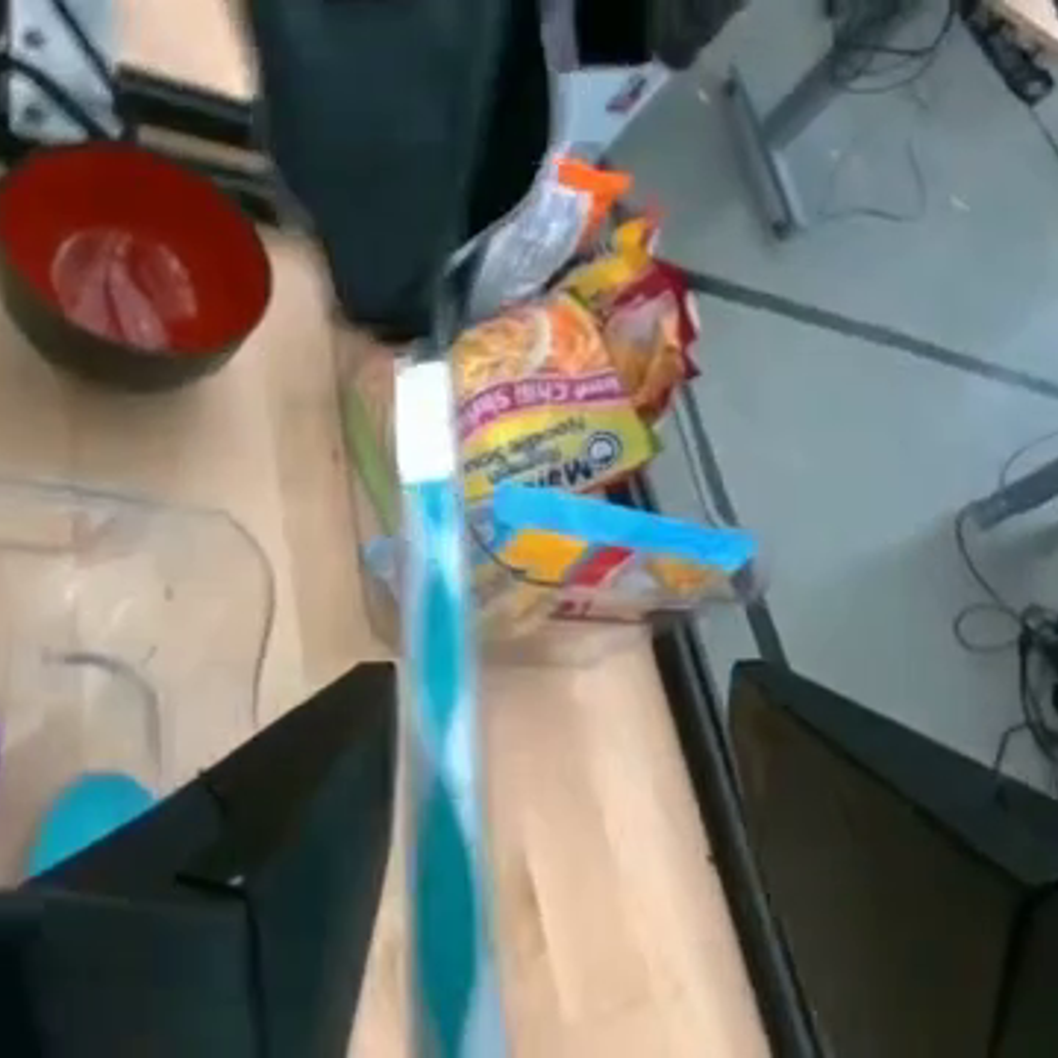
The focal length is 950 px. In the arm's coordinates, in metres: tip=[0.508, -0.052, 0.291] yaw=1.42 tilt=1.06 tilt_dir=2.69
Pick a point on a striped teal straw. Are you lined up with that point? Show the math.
Striped teal straw: at (439, 636)
Spot straight below the gripper: (98, 1038)
Error right in the image ≈ -0.021 m (measured in the arm's xy plane; from this camera angle, the point appears right of the landing spot)
Error up in the image ≈ -0.003 m
Image right, in the arm's axes = (cos(yaw), sin(yaw)) = (cos(1.42), sin(1.42)) = (0.150, 0.989)
Image up, in the arm's axes = (-sin(yaw), cos(yaw)) = (-0.989, 0.150)
Move = error right · image right + error up · image up = -0.021 · (0.150, 0.989) + (-0.003) · (-0.989, 0.150) = (0.000, -0.021) m
Goal = tip + move = (0.508, -0.052) + (0.000, -0.021) = (0.508, -0.073) m
Length of the move = √(0.000² + (-0.021)²) = 0.021 m
Lined up (within 0.02 m)? 0.021 ≥ 0.02, so no
